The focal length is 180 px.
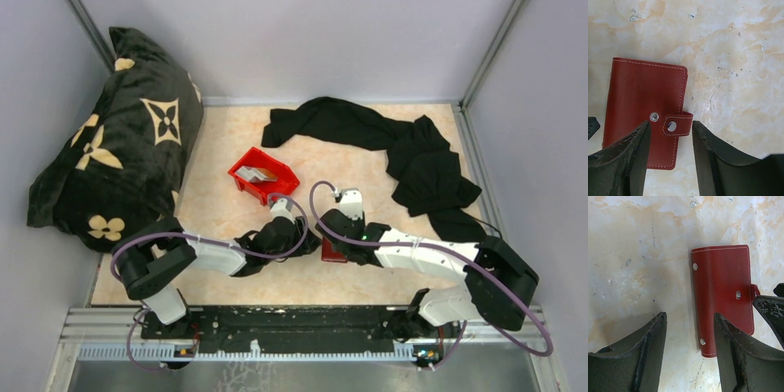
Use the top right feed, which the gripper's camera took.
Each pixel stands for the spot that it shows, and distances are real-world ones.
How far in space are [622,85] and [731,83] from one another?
0.115 metres

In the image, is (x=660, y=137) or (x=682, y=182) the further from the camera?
(x=682, y=182)

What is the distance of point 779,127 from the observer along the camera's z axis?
0.210 metres

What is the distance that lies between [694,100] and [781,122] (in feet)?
0.349

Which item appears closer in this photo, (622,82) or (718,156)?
(718,156)

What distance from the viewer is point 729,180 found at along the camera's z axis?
0.053 meters

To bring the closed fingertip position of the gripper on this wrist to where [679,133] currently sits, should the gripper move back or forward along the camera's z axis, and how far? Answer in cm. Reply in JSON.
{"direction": "forward", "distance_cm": 2.2}

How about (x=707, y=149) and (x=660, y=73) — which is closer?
(x=707, y=149)

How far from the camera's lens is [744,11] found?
18.9 centimetres

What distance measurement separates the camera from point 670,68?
0.167 metres

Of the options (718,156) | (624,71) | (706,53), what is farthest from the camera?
(706,53)

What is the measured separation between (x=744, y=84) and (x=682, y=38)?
0.083m

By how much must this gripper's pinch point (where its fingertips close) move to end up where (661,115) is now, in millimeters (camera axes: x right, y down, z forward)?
(-12, -5, 22)

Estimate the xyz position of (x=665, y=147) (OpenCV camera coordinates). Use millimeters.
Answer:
(-20, 49, 174)

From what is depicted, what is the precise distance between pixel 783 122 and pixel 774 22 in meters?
0.112

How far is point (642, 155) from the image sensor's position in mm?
105

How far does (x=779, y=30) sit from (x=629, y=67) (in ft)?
0.536

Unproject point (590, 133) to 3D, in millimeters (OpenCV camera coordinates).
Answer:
(-82, 30, 146)

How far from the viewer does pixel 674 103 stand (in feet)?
0.560

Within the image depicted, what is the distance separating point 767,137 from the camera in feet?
0.689

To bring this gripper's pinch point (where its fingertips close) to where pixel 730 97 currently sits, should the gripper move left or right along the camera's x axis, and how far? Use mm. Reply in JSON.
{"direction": "right", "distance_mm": 61}

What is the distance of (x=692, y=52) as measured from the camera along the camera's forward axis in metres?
0.187

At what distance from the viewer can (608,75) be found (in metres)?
0.178

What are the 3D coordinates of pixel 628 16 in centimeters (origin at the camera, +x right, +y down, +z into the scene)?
(-5.8, -8.2, 17.4)

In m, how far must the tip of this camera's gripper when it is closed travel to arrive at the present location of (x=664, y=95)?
0.033

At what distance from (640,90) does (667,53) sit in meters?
0.050

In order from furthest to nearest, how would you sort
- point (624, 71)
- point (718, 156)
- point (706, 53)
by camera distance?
point (706, 53)
point (624, 71)
point (718, 156)
